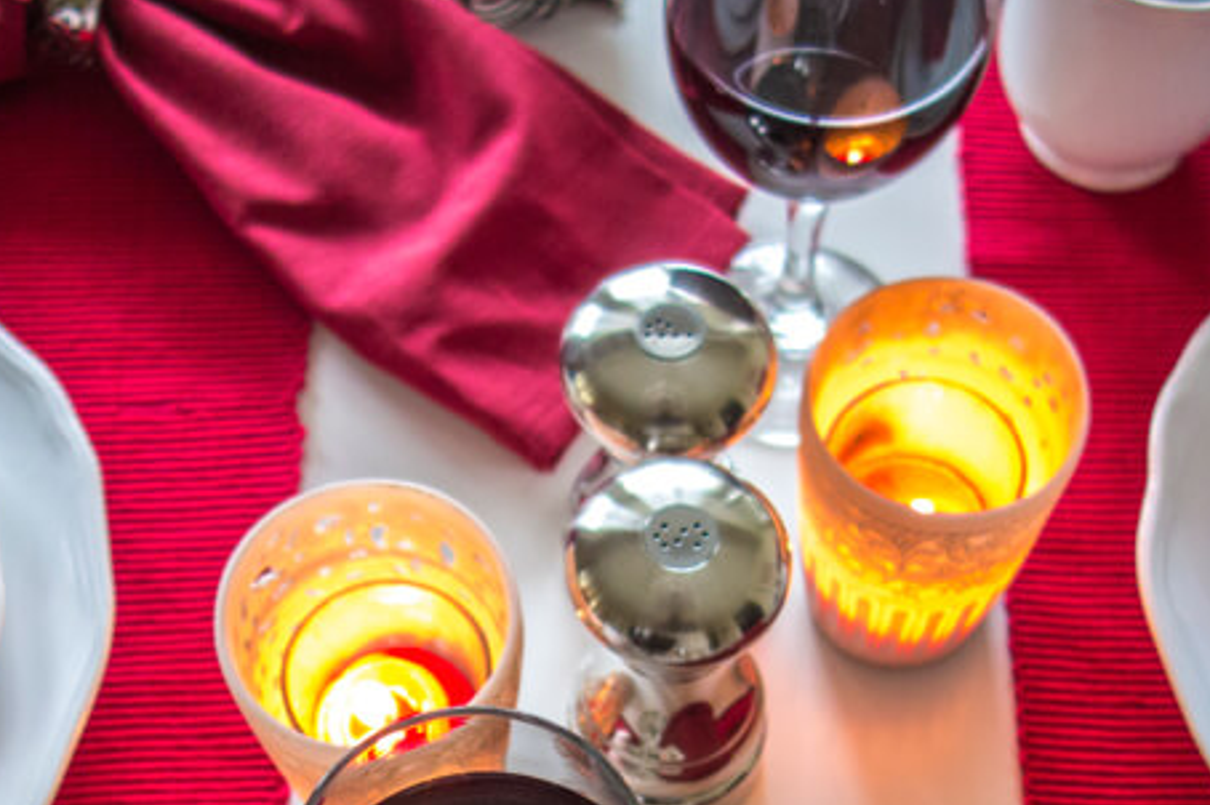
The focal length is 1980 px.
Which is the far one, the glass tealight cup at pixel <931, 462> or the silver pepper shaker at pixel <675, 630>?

The glass tealight cup, it's more distant.

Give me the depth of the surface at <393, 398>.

Its depth is about 60.2 cm.

